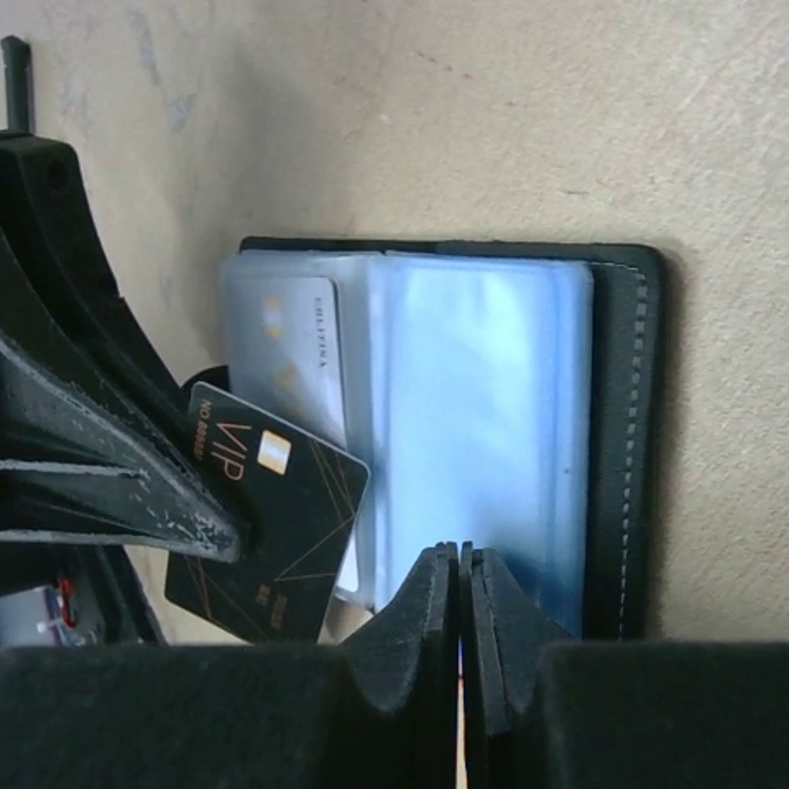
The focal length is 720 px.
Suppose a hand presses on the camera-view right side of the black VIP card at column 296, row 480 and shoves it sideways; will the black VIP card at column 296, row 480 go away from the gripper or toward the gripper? Away from the gripper
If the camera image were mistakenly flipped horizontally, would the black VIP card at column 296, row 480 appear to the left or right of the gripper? Right
